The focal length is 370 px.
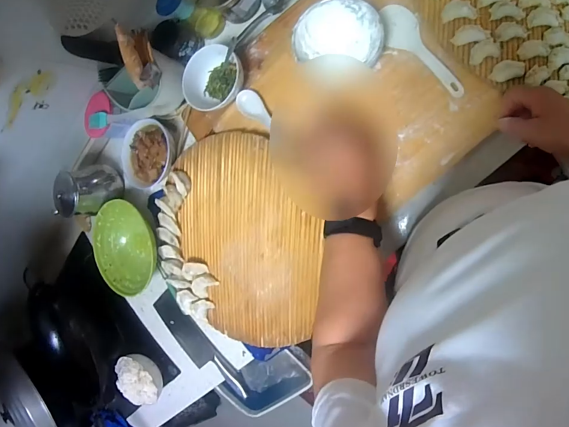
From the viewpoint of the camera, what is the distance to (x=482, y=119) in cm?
48.7

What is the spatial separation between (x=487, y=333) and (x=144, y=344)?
860 millimetres

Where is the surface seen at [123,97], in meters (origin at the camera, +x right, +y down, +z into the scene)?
(-0.308, -0.205, 0.615)

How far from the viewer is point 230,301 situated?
70.4 cm

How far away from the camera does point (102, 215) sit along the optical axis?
2.443 ft

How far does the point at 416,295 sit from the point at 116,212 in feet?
2.244

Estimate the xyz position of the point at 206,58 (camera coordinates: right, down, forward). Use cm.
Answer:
(-15.1, -27.0, 61.4)

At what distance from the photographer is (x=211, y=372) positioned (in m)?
0.772

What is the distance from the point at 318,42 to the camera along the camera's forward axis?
0.536 m

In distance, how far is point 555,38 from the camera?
1.306 feet

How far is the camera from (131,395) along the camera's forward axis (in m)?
0.750

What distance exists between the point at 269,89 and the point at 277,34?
0.347ft

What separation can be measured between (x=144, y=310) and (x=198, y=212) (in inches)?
13.00

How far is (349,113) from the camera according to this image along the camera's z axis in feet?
1.676

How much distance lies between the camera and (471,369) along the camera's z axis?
0.182 meters

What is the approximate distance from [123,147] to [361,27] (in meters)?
0.515

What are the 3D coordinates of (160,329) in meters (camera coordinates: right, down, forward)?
(-0.309, 0.268, 0.822)

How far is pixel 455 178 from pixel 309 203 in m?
0.258
